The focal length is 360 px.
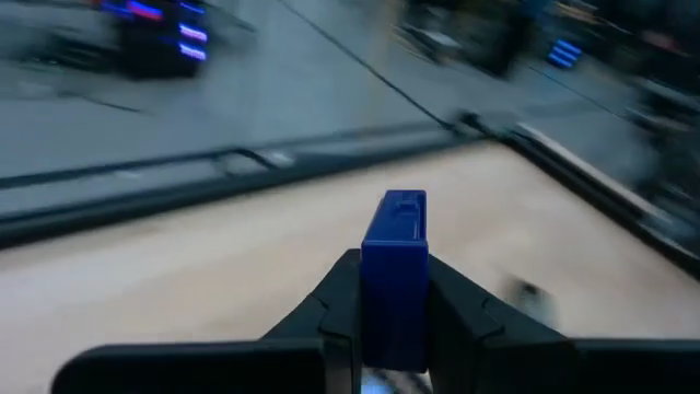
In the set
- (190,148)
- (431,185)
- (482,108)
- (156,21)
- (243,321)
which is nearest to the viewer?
(243,321)

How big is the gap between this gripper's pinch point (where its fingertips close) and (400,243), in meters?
0.026

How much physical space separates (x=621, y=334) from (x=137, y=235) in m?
0.501

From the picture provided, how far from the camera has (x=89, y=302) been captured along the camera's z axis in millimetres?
253

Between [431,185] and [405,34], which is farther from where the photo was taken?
[405,34]

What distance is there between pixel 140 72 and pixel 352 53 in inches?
81.99

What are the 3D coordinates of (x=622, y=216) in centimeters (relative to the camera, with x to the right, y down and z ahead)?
(44.1, 2.5, 57.3)

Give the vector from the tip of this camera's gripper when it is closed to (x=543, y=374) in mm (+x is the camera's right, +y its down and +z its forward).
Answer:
(12, 1, -69)

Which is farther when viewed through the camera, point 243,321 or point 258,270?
point 258,270

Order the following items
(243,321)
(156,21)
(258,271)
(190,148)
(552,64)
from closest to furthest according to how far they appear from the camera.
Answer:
(243,321) < (258,271) < (190,148) < (156,21) < (552,64)

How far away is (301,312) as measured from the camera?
6.8 cm

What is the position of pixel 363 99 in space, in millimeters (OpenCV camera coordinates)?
(86, -810, 2821)

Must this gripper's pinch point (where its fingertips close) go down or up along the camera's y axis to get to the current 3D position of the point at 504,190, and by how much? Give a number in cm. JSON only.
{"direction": "up", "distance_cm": 3.4}

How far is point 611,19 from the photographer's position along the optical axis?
429.4cm

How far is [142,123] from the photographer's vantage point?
181.1 centimetres

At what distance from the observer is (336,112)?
2518mm

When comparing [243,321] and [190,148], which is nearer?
[243,321]

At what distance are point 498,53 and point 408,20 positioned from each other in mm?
1269

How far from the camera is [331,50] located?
349.1 cm

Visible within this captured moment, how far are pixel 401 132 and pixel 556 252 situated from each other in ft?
7.188

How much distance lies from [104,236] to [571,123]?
441.6cm

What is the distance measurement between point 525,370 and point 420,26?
16.288 ft

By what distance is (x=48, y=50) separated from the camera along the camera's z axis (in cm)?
200.0

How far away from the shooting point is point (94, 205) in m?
0.298

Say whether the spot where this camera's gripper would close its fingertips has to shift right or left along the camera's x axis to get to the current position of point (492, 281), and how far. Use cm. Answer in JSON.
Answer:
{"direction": "right", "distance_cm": 14.4}

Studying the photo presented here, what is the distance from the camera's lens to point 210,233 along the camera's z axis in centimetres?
33.0

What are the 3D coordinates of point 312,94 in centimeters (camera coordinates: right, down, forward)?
(-30.1, -78.7, 262.8)
